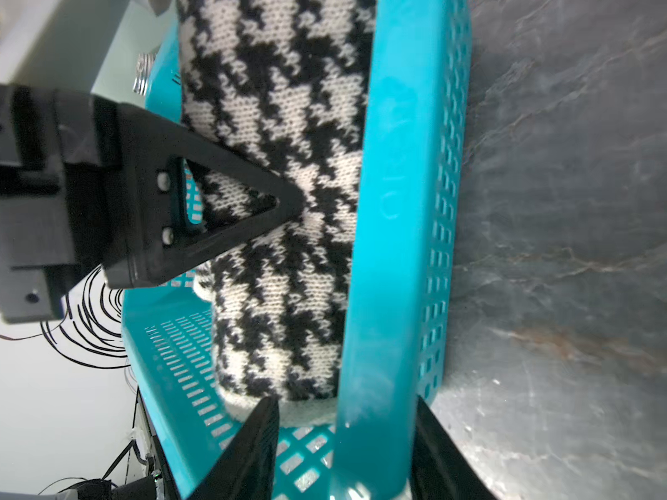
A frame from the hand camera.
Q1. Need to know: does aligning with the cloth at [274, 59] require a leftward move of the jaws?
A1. Yes

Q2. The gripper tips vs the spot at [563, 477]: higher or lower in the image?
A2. The gripper tips are higher in the image.

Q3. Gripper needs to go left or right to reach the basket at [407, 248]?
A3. Right.

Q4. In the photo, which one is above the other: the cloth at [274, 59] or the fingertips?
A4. The cloth at [274, 59] appears above the fingertips in the photo.

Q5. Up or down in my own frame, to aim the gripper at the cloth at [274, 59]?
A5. It's up.

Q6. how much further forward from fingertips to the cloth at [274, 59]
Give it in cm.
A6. 7.8 centimeters along the approach axis.

